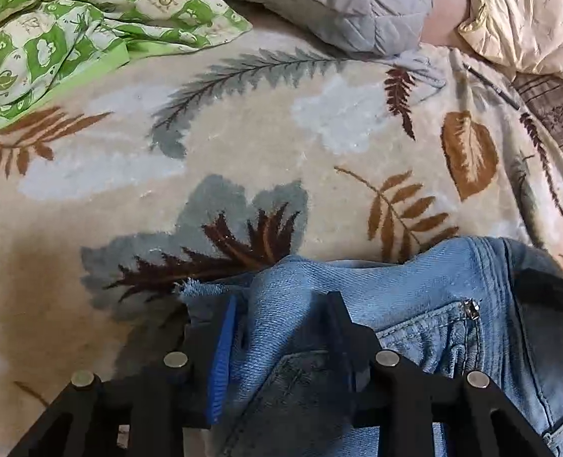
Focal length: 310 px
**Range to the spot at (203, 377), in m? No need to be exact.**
Roughly 0.07 m.

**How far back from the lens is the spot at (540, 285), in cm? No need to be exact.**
Roughly 13 cm.

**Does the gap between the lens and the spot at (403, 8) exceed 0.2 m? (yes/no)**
Yes.

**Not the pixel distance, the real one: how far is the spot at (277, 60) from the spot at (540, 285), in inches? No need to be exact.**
Roughly 12 in.

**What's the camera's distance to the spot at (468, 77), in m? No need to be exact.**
Roughly 0.43 m.

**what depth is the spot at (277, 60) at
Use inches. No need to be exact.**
Roughly 11 in.

